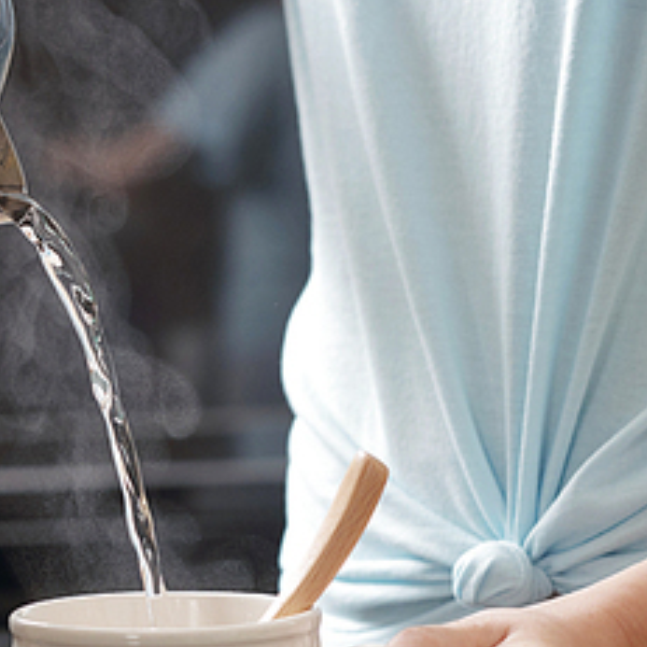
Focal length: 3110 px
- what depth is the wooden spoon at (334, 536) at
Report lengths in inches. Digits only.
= 35.3
